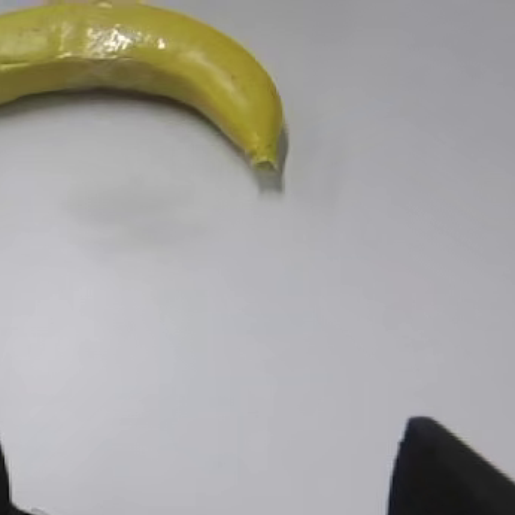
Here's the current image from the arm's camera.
### Does reaching the yellow banana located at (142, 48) mean moving the hand left or right?
left

### how far ahead along the gripper direction is the yellow banana
(Unit: inches) Leave out the unit.
9.2

